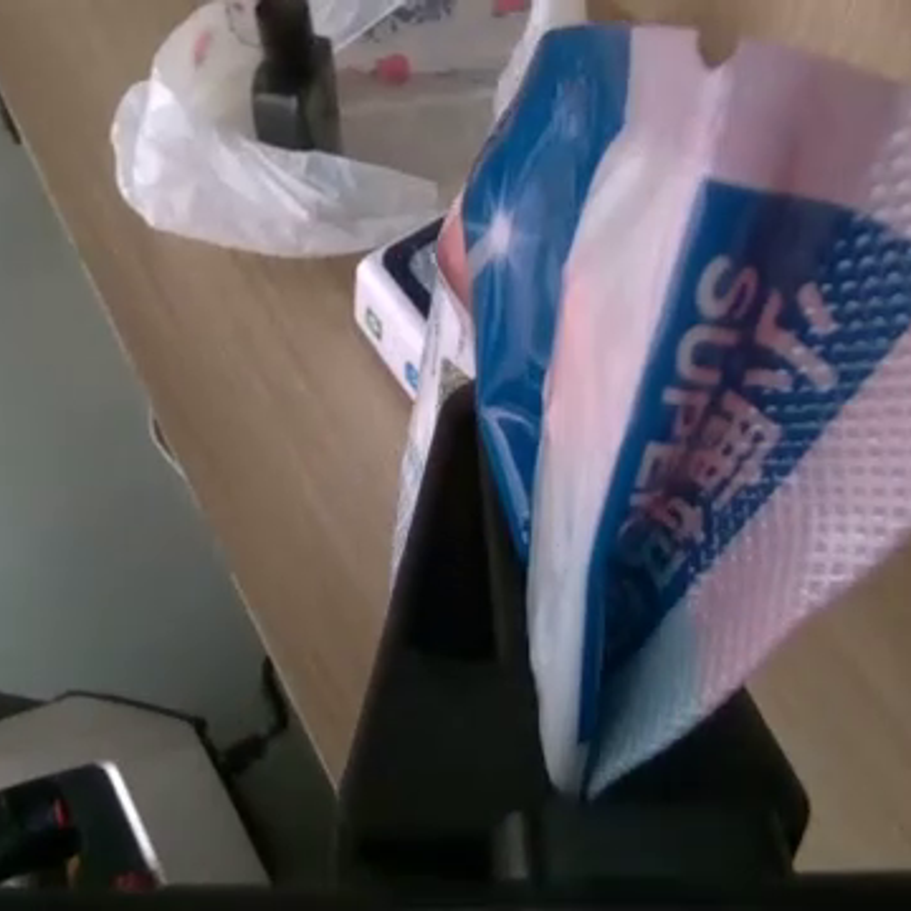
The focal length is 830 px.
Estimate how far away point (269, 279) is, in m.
0.534
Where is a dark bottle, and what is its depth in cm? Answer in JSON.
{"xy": [294, 79], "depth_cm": 48.0}
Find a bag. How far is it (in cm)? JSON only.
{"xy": [244, 193], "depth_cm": 49.2}
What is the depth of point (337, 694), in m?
0.409
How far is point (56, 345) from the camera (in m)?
1.406
